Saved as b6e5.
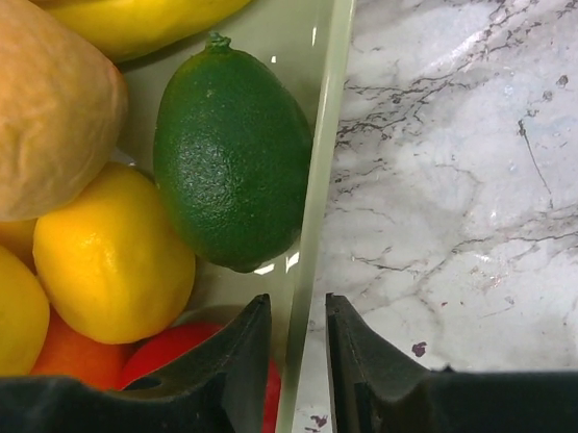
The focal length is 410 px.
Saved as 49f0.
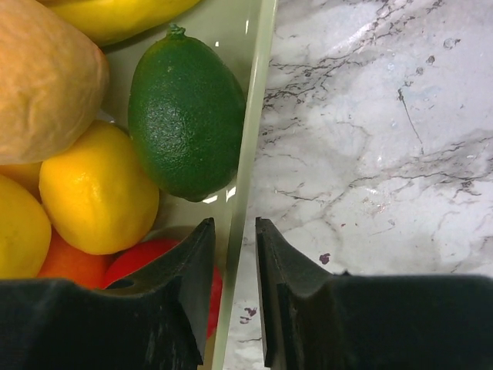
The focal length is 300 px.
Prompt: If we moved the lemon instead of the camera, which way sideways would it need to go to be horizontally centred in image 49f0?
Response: right

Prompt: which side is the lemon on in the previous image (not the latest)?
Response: left

